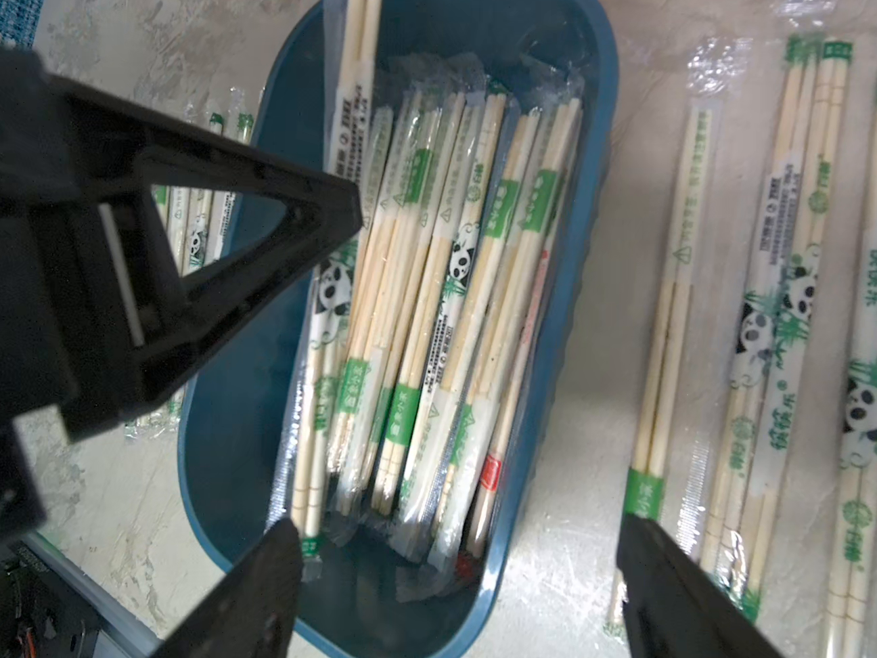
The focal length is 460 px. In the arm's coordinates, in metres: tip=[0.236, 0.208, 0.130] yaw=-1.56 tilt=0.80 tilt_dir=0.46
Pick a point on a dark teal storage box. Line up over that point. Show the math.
Dark teal storage box: pixel (495, 9)
Going straight down, the gripper lands at: (572, 485)
Error right in the image ≈ -0.011 m
Error up in the image ≈ 0.178 m
Image right, in the arm's axes = (cos(yaw), sin(yaw)) = (cos(-1.56), sin(-1.56)) = (0.011, -1.000)
Image up, in the arm's axes = (-sin(yaw), cos(yaw)) = (1.000, 0.011)
Move = error right · image right + error up · image up = -0.011 · (0.011, -1.000) + 0.178 · (1.000, 0.011) = (0.178, 0.013) m
Goal = tip + move = (0.236, 0.208) + (0.178, 0.013) = (0.414, 0.221) m
Length of the move = √(0.178² + 0.013²) = 0.178 m
Lined up to begin with (within 0.02 m)? 0.178 ≥ 0.02, so no
